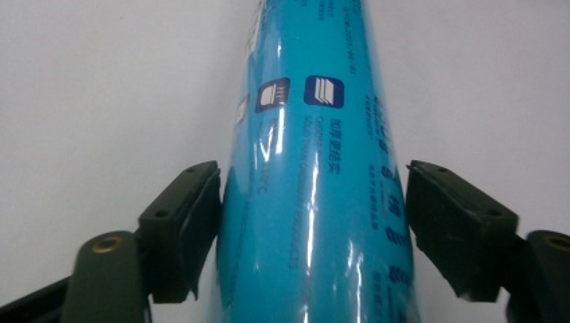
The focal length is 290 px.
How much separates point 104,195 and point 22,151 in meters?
0.052

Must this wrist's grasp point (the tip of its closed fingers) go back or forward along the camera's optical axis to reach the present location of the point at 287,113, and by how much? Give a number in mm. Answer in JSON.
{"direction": "back", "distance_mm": 38}

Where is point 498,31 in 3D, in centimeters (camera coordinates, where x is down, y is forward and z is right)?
(-9.2, 20.4, 15.0)

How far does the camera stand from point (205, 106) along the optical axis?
0.525 ft

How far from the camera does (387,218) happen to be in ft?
0.220

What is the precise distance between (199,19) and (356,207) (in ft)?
0.611

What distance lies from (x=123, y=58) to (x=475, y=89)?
214 millimetres

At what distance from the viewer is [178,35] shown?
7.42 inches

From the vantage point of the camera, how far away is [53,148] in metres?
0.143

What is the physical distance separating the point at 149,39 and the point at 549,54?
0.864 ft

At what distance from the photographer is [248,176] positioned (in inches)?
2.87

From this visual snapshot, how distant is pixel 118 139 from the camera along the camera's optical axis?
0.147m

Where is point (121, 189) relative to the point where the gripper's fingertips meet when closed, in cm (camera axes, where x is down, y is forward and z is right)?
(0.5, 2.0, -8.5)

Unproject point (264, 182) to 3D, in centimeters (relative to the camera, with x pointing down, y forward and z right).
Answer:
(0.5, 6.9, -0.5)

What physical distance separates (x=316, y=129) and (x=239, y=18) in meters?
0.162

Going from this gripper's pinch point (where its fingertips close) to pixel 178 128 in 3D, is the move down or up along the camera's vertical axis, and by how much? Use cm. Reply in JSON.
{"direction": "up", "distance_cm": 2.5}

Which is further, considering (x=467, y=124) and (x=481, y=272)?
(x=467, y=124)

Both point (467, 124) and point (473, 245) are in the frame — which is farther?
point (467, 124)

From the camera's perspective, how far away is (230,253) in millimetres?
69

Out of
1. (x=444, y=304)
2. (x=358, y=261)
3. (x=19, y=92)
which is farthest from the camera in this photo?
(x=19, y=92)

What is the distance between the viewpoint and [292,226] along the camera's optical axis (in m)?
0.063

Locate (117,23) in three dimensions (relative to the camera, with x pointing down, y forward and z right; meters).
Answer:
(-0.092, 0.193, -0.112)

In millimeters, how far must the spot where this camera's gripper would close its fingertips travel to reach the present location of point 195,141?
68

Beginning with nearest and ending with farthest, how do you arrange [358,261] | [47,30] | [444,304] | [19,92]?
[358,261], [444,304], [19,92], [47,30]

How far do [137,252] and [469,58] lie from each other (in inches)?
8.50

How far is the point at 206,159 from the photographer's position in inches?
5.65

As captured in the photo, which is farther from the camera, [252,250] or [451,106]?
[451,106]
